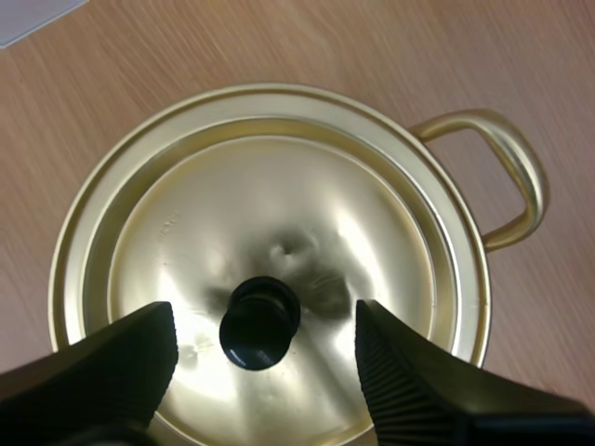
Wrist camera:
Of the shiny gold lid at (279, 214) and the round gold handle at (527, 172), nearest the camera position is the round gold handle.
From the image, the width of the little black knob at (258, 322) is estimated at 2.3 centimetres.
The distance from the camera to the little black knob at (258, 322) is 11.4 centimetres.
The segment joining the round gold handle at (527, 172) and the shiny gold lid at (279, 214) has a length of 8.6 centimetres.
